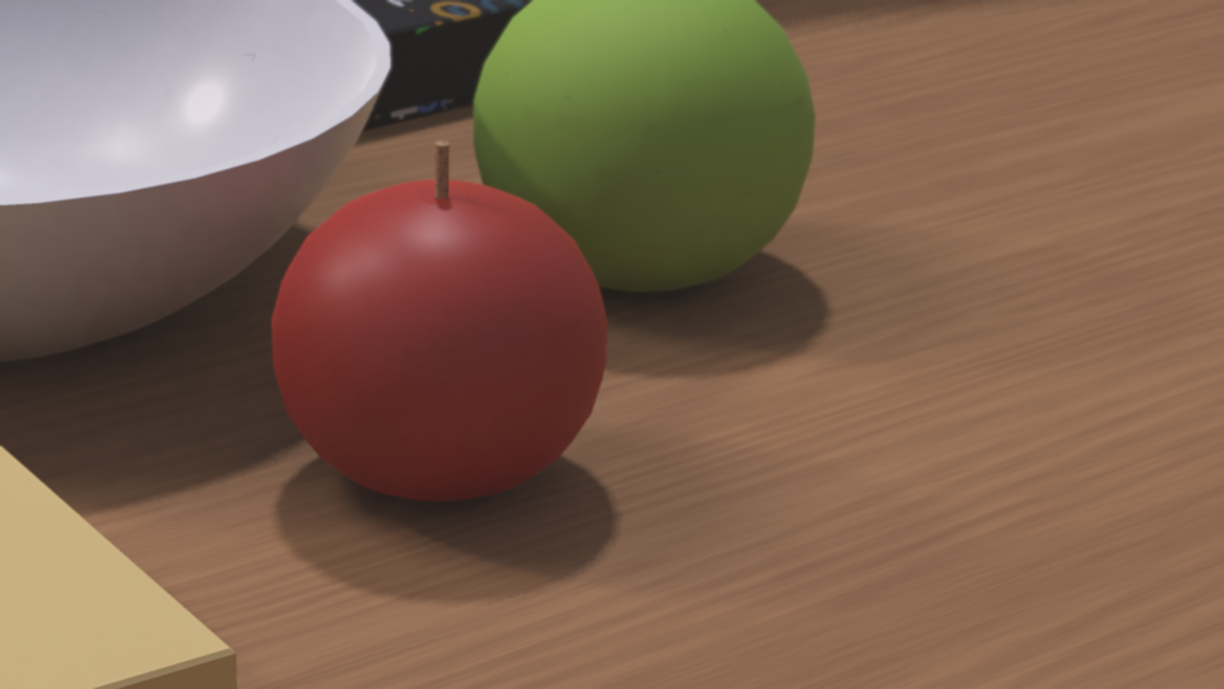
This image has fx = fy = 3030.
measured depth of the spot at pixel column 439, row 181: 55 centimeters.
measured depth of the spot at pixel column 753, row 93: 63 centimeters.
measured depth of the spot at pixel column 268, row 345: 63 centimeters.
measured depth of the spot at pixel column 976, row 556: 55 centimeters.
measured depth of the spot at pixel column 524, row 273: 54 centimeters.
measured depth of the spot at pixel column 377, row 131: 75 centimeters.
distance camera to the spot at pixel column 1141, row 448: 59 centimeters.
